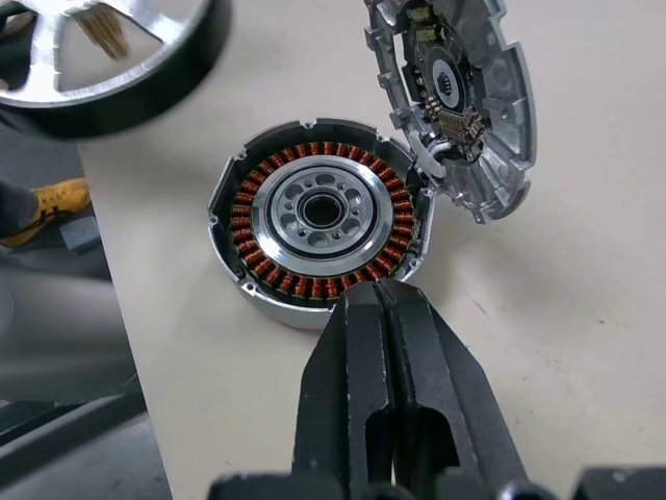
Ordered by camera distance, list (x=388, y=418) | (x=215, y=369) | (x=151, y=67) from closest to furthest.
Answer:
(x=388, y=418), (x=151, y=67), (x=215, y=369)

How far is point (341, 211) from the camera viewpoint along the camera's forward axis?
0.543ft

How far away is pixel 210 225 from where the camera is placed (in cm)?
15.9

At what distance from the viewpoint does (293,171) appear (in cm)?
17.2

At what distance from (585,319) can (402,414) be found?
0.135m

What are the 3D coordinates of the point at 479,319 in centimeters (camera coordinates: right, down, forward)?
(6.2, 2.9, 16.6)

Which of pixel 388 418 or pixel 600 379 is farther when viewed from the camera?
pixel 600 379

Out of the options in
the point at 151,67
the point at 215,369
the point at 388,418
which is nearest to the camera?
the point at 388,418

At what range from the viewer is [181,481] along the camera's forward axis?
14.9cm

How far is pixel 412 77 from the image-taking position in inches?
6.01

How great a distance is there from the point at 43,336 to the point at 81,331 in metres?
0.028

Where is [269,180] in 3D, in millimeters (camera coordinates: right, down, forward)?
(-24, -28, 171)

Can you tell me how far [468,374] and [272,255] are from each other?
10.2cm

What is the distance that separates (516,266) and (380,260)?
2.50 inches

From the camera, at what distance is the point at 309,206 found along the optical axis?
168 mm

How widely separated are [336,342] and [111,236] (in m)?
0.163

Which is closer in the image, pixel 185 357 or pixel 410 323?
pixel 410 323

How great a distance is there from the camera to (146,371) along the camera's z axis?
167mm

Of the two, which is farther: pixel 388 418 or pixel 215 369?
pixel 215 369

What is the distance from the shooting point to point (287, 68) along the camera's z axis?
0.244 metres

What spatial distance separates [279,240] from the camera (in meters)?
0.160

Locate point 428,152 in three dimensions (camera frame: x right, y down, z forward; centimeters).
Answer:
(3.5, -3.4, 14.4)

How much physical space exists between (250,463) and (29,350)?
0.225 meters
